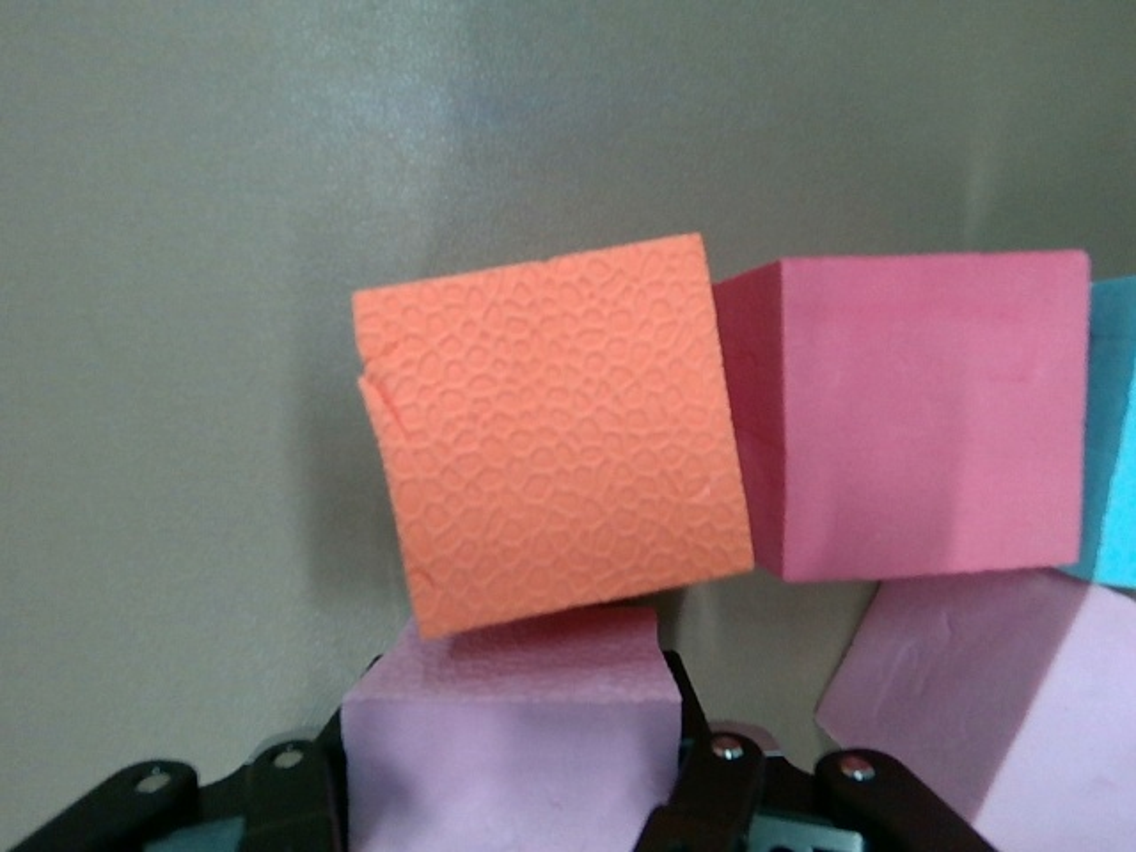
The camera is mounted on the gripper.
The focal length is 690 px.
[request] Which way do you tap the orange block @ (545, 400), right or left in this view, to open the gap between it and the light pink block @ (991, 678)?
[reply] left
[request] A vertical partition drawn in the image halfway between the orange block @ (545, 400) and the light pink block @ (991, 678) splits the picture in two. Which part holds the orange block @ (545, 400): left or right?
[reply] left
